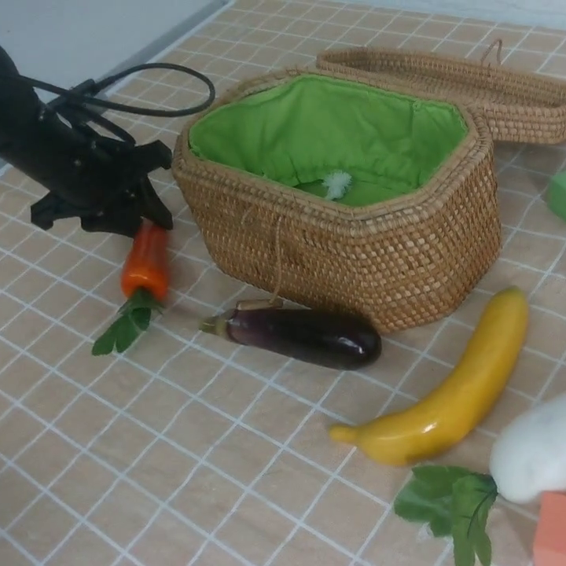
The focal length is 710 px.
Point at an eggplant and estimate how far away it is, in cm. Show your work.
Pixel: (327, 339)
Endpoints: (288, 356), (295, 308)
Size in pixels = √((295 - 288)² + (356 - 308)²) = 49 px
True size ≈ 3.9 cm
Distance = focal length · true size / size in pixels = 710 · 3.9 / 49 = 56.5 cm
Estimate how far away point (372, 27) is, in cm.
98.3
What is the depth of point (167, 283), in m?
0.662
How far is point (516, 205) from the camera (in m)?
0.661
